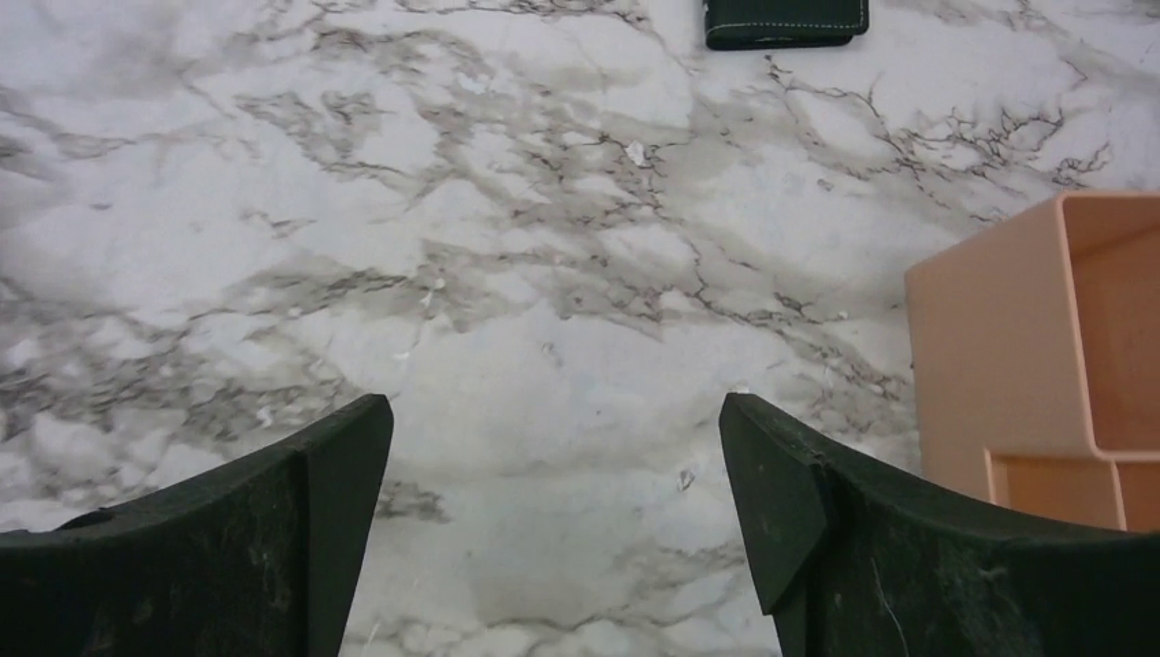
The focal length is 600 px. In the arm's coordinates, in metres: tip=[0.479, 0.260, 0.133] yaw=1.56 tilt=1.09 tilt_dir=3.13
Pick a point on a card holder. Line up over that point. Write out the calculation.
Card holder: at (735, 33)
Spot straight below the gripper: (565, 429)
Gap right in the image ~ 0.081 m
Gap up in the image ~ 0.186 m
Image right, in the arm's axes = (cos(yaw), sin(yaw)) = (cos(1.56), sin(1.56)) = (0.011, 1.000)
Image up, in the arm's axes = (-sin(yaw), cos(yaw)) = (-1.000, 0.011)
Move = gap right * image right + gap up * image up = 0.081 * (0.011, 1.000) + 0.186 * (-1.000, 0.011) = (-0.185, 0.083) m
Goal = tip + move = (0.479, 0.260) + (-0.185, 0.083) = (0.294, 0.343) m
Distance to move = sqrt((-0.185)**2 + 0.083**2) = 0.203 m
Lined up before the move (within 0.02 m)? 0.203 >= 0.02, so no
